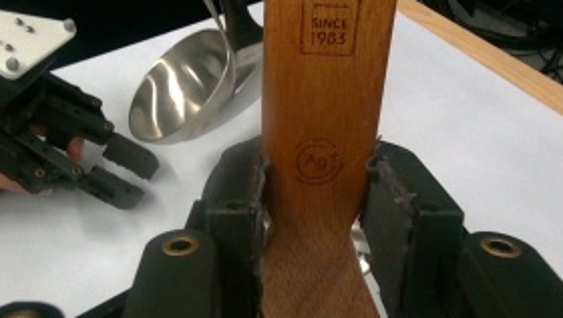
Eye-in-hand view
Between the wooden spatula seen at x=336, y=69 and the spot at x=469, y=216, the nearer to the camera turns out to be the wooden spatula seen at x=336, y=69.
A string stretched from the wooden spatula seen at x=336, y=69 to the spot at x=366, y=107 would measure 1 centimeter.
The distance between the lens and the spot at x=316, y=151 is 9 centimeters.
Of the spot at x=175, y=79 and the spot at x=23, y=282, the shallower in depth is the spot at x=175, y=79.
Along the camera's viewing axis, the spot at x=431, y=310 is 8 centimeters out.
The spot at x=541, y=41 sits 151 centimeters from the camera.
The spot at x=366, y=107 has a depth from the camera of 9 centimeters.
